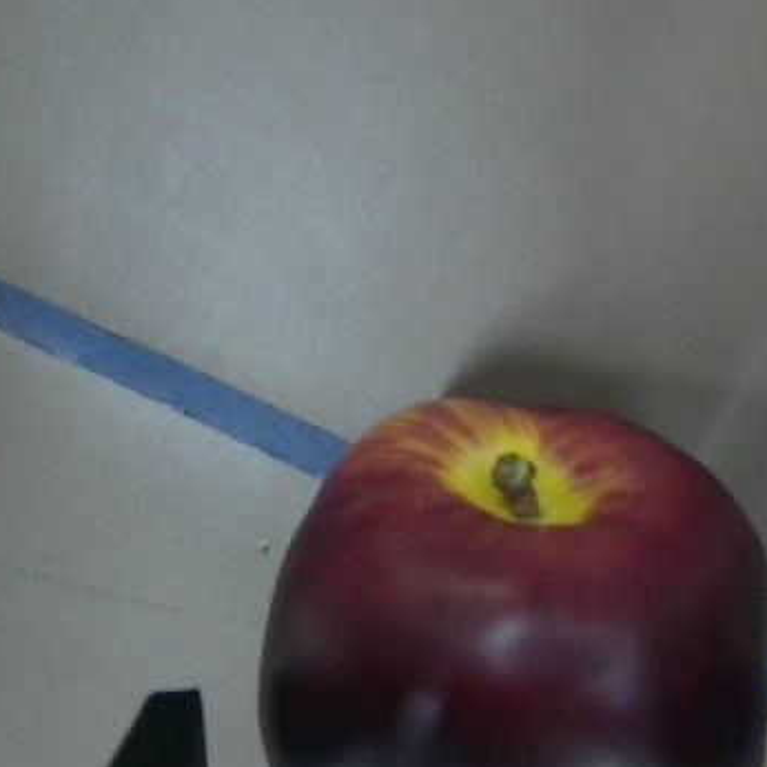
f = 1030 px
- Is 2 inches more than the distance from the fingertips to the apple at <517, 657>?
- Yes.
